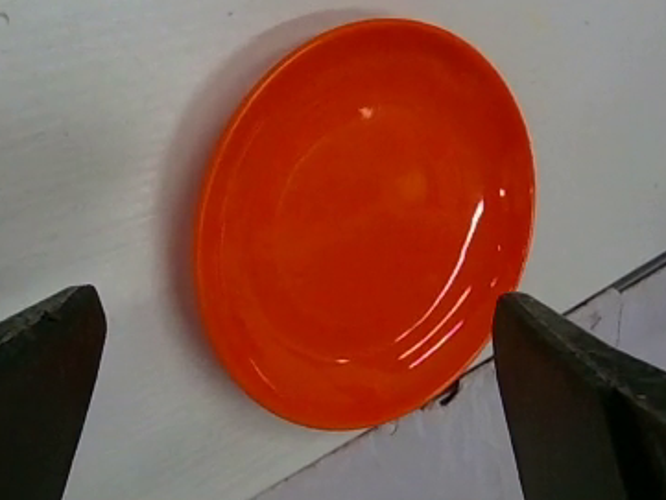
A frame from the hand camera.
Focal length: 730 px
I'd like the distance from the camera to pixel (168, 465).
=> Around 25.7 cm.
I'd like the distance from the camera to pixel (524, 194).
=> Around 30.0 cm.
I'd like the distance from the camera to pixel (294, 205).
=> Around 25.4 cm.
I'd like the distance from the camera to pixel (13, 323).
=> Around 11.9 cm.
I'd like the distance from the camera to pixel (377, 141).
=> Around 26.7 cm.
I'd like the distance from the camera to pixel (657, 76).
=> Around 35.5 cm.
